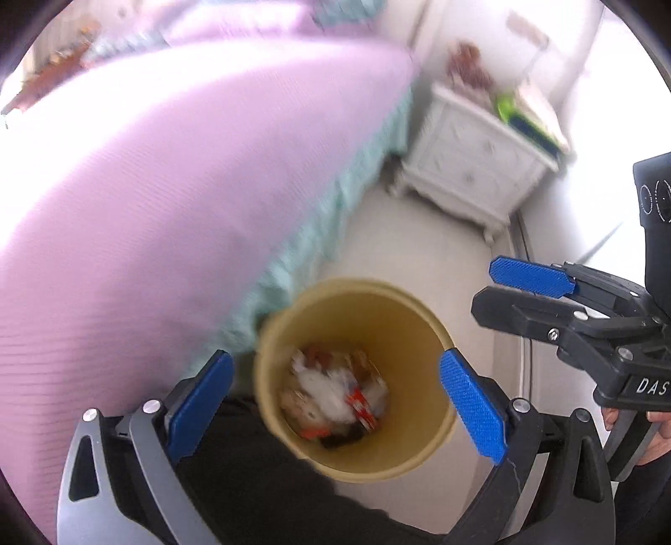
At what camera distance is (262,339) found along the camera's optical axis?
307 mm

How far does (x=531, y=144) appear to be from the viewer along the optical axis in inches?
21.99

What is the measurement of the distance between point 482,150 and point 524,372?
69.5 cm

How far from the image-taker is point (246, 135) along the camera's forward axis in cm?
15.7

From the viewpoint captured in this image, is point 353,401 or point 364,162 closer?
point 353,401

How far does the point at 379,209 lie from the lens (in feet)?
2.937

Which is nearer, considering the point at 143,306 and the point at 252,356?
the point at 143,306

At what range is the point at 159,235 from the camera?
10.7cm

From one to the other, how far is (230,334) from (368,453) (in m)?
0.325

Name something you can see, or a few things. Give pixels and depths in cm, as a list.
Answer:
- yellow bin [357,377]: 52.8 cm
- white nightstand [470,164]: 74.1 cm
- pale floor [420,235]: 86.6 cm
- purple bedspread [168,189]: 11.4 cm
- trash [336,390]: 48.4 cm

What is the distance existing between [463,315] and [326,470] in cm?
64.0

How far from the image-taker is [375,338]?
494 mm

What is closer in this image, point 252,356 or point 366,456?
point 252,356

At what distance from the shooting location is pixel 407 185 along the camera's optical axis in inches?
35.41

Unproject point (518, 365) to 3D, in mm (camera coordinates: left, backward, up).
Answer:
(-492, -540, -232)

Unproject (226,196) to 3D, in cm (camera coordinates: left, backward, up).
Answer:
(6.9, -14.5, 5.2)

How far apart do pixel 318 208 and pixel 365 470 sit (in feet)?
1.199

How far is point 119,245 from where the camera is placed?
0.091m
